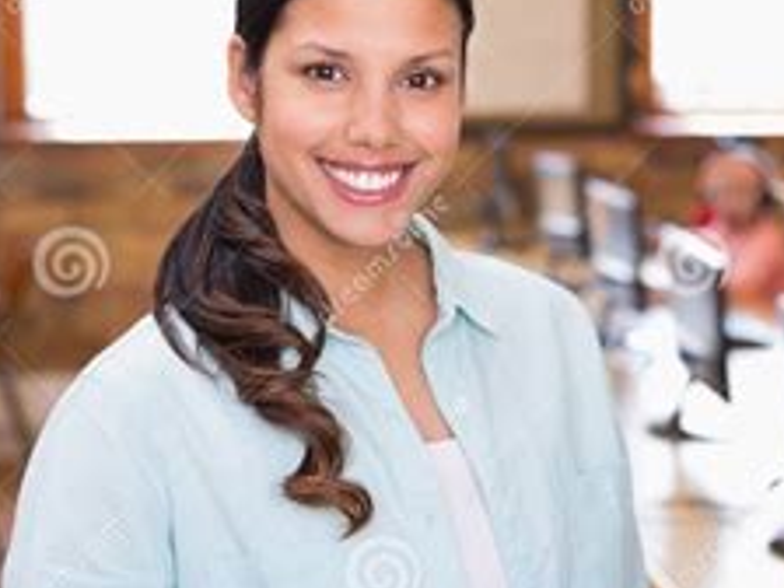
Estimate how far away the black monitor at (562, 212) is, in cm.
712.5
